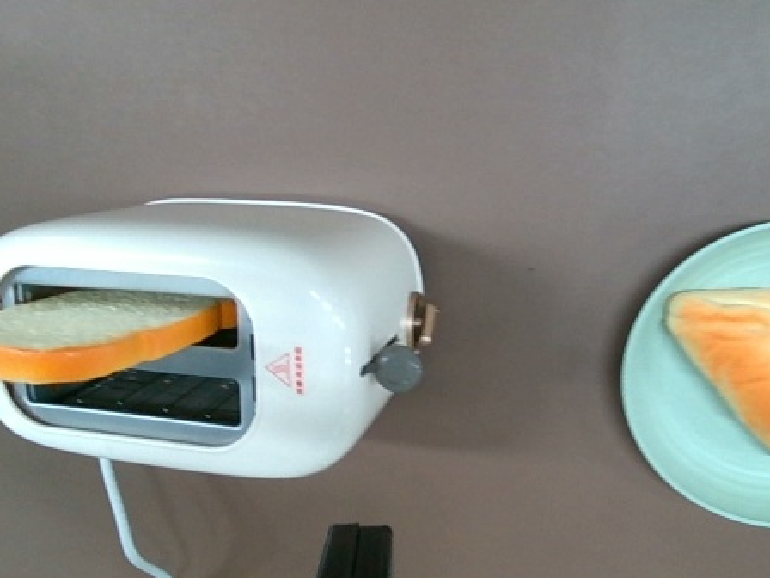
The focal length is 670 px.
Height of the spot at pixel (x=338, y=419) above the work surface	153 millimeters
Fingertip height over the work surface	309 millimeters
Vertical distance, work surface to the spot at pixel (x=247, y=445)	158 millimeters
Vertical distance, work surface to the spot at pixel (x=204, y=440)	151 millimeters
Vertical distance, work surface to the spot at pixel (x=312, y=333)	158 millimeters
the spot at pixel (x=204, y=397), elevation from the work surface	126 millimeters
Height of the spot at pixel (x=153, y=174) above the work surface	0 millimeters
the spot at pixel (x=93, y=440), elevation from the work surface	156 millimeters
